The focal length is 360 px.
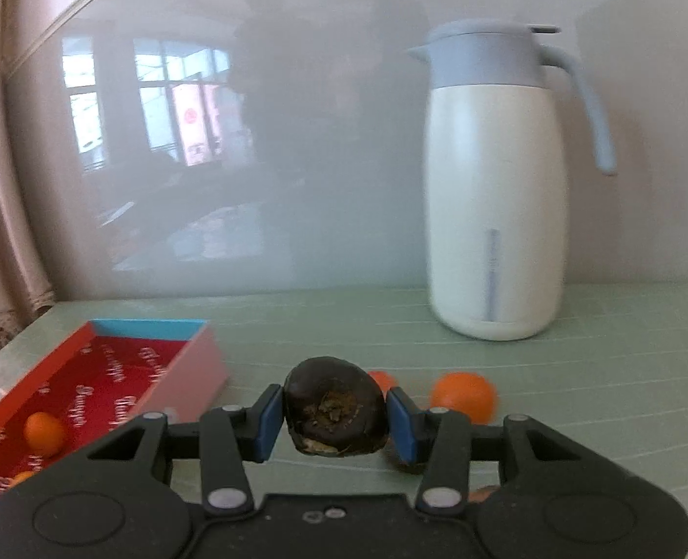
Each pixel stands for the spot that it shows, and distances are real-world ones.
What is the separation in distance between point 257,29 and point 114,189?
0.328 metres

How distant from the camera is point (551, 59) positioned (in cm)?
21.3

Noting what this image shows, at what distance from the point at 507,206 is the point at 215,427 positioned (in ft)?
0.792

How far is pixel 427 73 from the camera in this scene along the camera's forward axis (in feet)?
1.084

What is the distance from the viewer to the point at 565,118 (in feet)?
1.012

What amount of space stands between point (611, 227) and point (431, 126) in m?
0.255

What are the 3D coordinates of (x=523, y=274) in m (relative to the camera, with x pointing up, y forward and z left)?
(0.006, 0.260, -0.140)

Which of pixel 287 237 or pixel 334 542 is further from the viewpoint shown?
pixel 287 237

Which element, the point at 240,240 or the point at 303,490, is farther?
the point at 240,240

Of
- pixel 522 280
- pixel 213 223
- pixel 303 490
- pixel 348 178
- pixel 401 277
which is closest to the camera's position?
pixel 303 490

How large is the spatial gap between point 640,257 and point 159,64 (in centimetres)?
66.2

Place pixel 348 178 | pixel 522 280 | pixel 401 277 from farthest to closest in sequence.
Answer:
pixel 401 277 → pixel 348 178 → pixel 522 280

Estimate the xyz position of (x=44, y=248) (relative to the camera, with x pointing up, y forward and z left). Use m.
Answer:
(0.079, 0.560, 0.612)

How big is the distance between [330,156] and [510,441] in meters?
0.369

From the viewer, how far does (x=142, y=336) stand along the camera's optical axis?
307 mm

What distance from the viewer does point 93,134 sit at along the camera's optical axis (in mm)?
449

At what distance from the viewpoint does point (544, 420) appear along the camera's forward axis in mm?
205

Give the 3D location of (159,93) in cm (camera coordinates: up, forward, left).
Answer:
(25.8, 40.3, 24.6)

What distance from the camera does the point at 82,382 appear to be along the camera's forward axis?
292 millimetres

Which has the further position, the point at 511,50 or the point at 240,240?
the point at 240,240

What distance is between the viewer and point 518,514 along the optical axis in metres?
0.046

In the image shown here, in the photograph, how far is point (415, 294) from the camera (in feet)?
1.295

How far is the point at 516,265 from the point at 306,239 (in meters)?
0.257
